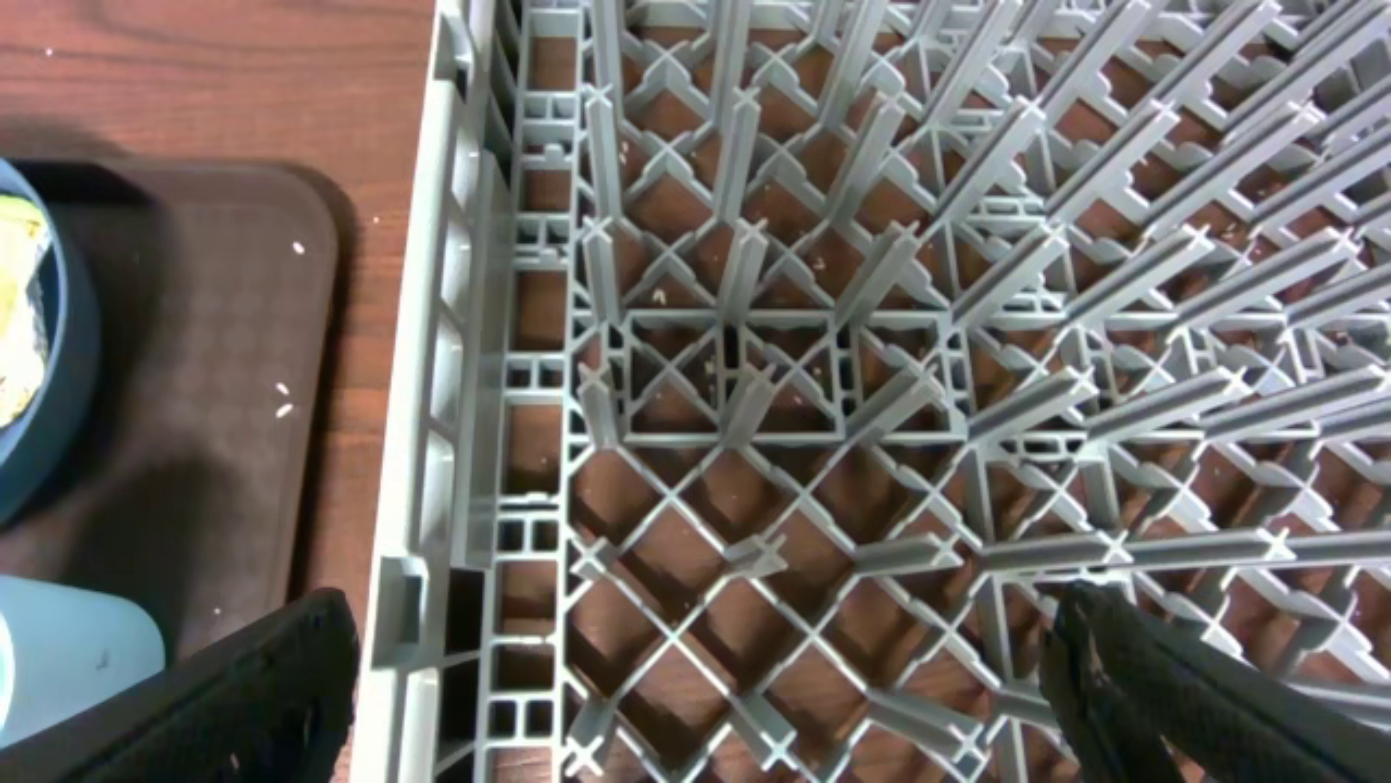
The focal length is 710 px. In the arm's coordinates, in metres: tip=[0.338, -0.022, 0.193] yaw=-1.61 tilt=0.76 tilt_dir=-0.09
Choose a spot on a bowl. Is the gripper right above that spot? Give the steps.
Bowl: pixel (35, 438)
Spot straight below the gripper: (665, 638)
Gap right in the picture ≈ -0.230 m
Gap up in the picture ≈ 0.066 m
Picture right, in the arm's axes = (cos(yaw), sin(yaw)) = (cos(-1.61), sin(-1.61)) = (-0.039, -0.999)
Picture up, in the arm's axes = (-sin(yaw), cos(yaw)) = (0.999, -0.039)
Move = gap right × picture right + gap up × picture up = -0.230 × (-0.039, -0.999) + 0.066 × (0.999, -0.039) = (0.075, 0.227) m
New position = tip + move = (0.338, -0.022) + (0.075, 0.227) = (0.413, 0.205) m
Length of the move = √(0.075² + 0.227²) = 0.239 m
Lined up (within 0.02 m)? 0.239 ≥ 0.02, so no
